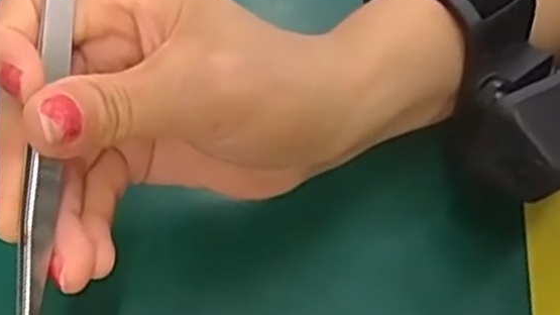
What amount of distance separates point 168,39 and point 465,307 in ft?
0.49

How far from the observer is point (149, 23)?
0.22m

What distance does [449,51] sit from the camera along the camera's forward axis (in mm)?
270

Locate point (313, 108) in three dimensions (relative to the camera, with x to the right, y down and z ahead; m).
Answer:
(0.009, -0.014, 0.232)

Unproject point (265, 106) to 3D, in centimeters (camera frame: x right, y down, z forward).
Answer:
(-0.4, -1.4, 21.8)

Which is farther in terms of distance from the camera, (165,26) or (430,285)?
(430,285)

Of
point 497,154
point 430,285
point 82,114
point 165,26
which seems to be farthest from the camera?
point 430,285

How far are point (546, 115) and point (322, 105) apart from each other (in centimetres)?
7.9

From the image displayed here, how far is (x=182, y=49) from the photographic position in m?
0.21

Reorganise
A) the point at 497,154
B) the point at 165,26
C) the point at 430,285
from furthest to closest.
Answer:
the point at 430,285 → the point at 497,154 → the point at 165,26

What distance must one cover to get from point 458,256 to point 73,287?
156 mm

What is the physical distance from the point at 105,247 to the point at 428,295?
0.13 m

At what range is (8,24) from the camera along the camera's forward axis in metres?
0.20

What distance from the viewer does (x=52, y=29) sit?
207 millimetres

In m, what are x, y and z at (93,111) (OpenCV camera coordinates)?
(-0.048, -0.012, 0.198)

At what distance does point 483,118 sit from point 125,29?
12.6cm

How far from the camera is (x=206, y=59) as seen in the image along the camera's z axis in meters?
0.21

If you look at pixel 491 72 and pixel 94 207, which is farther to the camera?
pixel 491 72

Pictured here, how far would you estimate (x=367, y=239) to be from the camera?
0.990 feet

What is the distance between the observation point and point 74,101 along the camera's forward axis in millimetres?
194

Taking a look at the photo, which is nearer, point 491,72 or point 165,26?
point 165,26

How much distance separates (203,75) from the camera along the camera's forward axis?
8.17 inches
